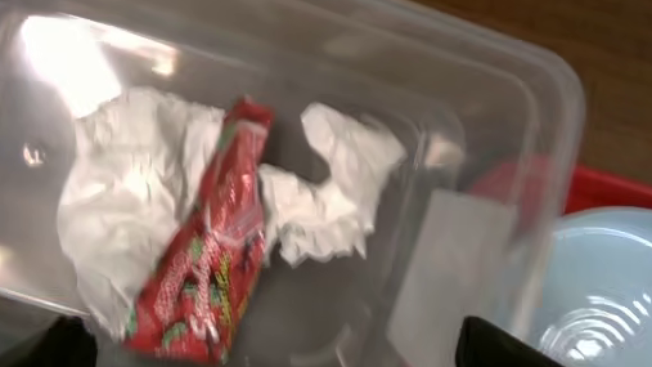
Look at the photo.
Find the left/right offset of the light blue plate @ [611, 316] relative to the tips of the gripper.
Right 7.9 inches.
Which way is the red snack wrapper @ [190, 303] from the gripper, left or right?
Left.
How far is the light blue plate in front of your fingers, counting only the gripper's forward direction?
4.6 inches.
How much farther forward along the gripper's pointing direction is the red snack wrapper than the fingertips?
3.8 inches.
